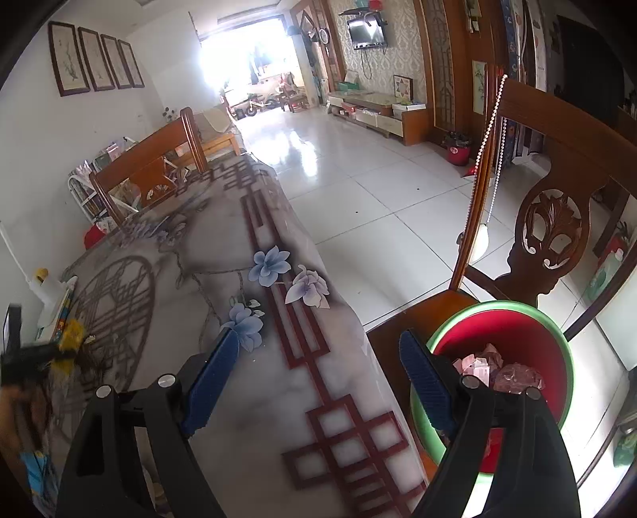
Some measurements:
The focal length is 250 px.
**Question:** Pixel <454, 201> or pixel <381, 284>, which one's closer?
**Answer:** Pixel <381, 284>.

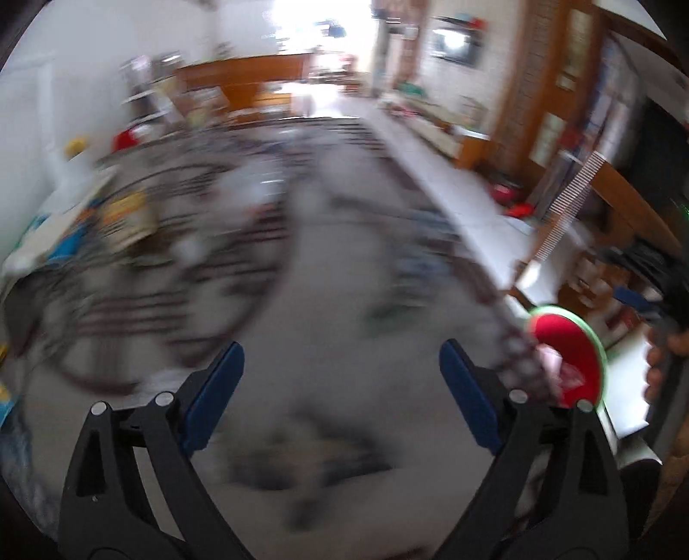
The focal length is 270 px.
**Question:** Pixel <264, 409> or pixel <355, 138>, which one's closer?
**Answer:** Pixel <264, 409>.

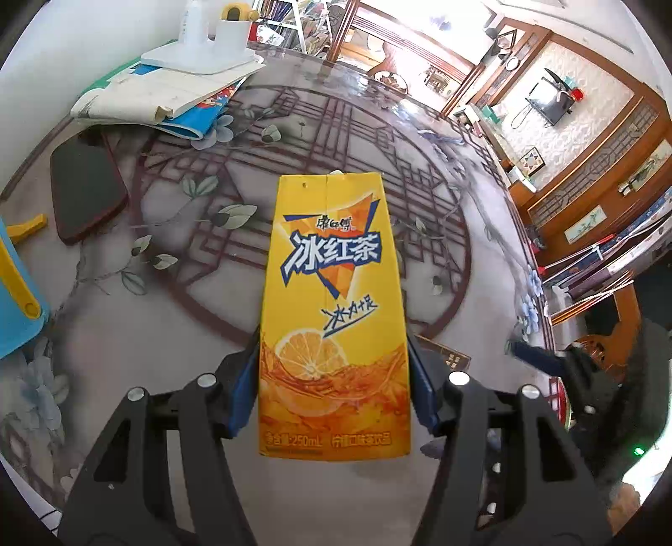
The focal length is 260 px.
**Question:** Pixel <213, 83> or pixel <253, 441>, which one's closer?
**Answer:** Pixel <253, 441>.

